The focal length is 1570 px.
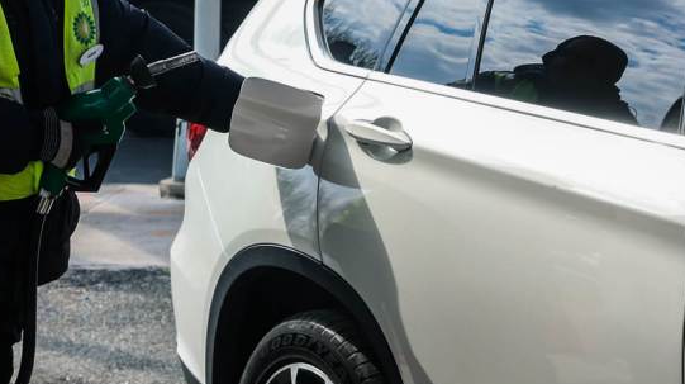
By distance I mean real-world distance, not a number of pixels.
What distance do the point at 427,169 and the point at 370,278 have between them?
26cm

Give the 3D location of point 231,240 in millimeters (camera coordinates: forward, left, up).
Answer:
(3606, 256, -111)

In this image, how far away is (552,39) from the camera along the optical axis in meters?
2.93

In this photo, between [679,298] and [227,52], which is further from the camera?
[227,52]

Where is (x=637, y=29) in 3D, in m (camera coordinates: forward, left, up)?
(2.73, -0.50, 0.28)

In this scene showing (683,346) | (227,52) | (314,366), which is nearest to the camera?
(683,346)

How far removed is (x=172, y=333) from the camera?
6251 mm

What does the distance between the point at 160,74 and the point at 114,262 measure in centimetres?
422

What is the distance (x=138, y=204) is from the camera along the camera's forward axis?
945 cm

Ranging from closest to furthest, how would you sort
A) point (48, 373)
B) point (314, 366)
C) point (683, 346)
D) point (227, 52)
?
point (683, 346)
point (314, 366)
point (227, 52)
point (48, 373)

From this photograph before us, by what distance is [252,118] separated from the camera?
3.45 m

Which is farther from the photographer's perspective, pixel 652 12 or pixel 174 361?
pixel 174 361

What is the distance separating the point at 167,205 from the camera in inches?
372

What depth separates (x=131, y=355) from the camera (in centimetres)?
591

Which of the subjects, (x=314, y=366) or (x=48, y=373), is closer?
(x=314, y=366)

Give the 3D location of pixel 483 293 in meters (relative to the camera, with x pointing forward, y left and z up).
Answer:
(2.81, -0.25, -0.18)

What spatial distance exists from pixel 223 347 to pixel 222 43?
9.04m

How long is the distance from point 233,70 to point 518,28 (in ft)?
3.21

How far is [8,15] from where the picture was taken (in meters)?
3.36

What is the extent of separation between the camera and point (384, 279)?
10.1 ft

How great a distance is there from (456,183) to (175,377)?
295 cm

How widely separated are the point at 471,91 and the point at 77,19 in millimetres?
986

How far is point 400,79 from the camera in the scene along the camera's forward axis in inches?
128
